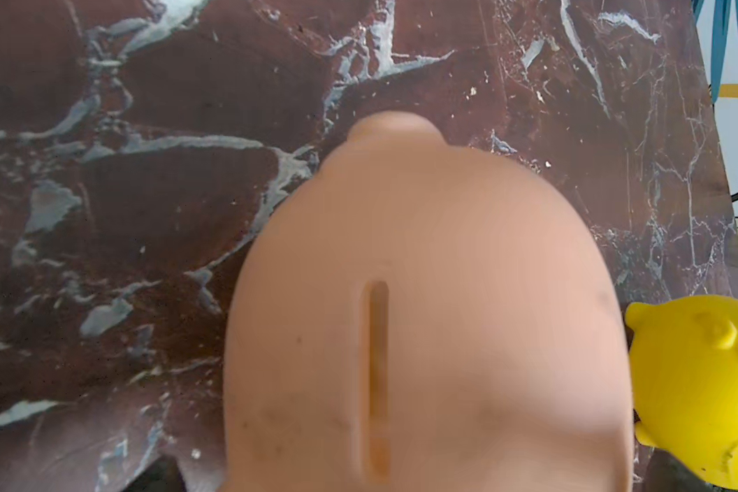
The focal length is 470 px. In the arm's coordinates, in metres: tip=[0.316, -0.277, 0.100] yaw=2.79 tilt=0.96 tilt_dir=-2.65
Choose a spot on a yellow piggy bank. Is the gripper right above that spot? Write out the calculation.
Yellow piggy bank: pixel (732, 398)
Spot straight below the gripper: (240, 408)
Error right in the picture ~ 0.251 m
Error up in the picture ~ -0.019 m, ignoring height (the point only appears above the landing spot because of the viewpoint)
Picture right, in the arm's axes = (cos(yaw), sin(yaw)) = (cos(2.79), sin(2.79)) = (-0.939, 0.344)
Picture up, in the arm's axes = (-sin(yaw), cos(yaw)) = (-0.344, -0.939)
Move = error right * picture right + error up * picture up = 0.251 * (-0.939, 0.344) + (-0.019) * (-0.344, -0.939) = (-0.229, 0.104) m
Goal = tip + move = (0.316, -0.277) + (-0.229, 0.104) = (0.087, -0.173) m
Distance to move = sqrt((-0.229)**2 + 0.104**2) = 0.252 m
Lined up (within 0.02 m)? 0.252 >= 0.02, so no
